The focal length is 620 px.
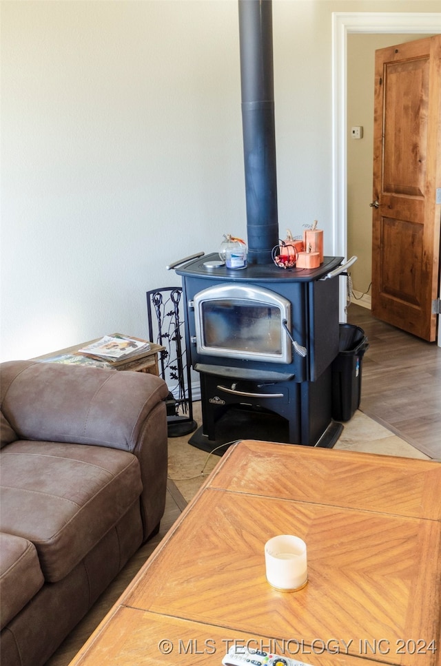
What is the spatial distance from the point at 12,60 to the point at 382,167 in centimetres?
267

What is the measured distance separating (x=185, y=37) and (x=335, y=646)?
2.84 metres

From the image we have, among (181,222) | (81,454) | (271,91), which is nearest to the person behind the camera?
(81,454)

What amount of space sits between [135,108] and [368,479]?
220cm

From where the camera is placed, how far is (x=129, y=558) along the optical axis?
83.4 inches

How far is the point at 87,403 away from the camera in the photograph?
213cm

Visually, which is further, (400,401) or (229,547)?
(400,401)

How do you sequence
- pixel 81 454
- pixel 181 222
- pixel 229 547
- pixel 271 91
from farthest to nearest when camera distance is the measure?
pixel 181 222, pixel 271 91, pixel 81 454, pixel 229 547

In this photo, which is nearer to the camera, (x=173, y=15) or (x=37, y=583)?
(x=37, y=583)

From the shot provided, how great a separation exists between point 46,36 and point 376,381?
98.8 inches

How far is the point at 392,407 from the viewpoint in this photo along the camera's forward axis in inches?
130

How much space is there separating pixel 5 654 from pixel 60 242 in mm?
2017

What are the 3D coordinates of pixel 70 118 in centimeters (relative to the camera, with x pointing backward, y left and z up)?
(-298, 72, 103)

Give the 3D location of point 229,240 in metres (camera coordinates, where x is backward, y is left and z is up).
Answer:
(-2.78, -0.04, 0.42)

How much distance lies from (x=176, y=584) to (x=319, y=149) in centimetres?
270

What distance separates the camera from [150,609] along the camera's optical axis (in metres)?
1.30

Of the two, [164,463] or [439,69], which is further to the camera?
[439,69]

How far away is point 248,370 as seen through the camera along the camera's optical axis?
108 inches

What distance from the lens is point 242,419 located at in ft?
10.4

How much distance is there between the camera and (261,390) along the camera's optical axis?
2764 mm

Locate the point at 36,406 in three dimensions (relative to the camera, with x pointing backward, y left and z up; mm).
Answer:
(-2170, 643, -257)

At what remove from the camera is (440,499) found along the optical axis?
1.62 meters

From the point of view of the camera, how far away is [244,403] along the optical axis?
286cm
